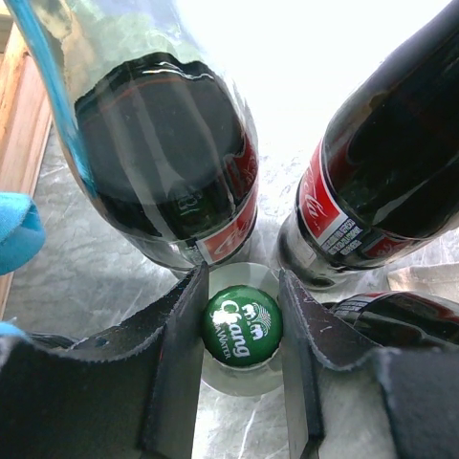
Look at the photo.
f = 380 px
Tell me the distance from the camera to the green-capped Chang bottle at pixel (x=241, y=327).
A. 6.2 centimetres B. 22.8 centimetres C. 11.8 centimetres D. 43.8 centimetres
C.
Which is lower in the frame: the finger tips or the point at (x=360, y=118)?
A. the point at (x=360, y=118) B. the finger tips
B.
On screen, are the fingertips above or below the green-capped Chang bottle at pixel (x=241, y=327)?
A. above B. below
A.
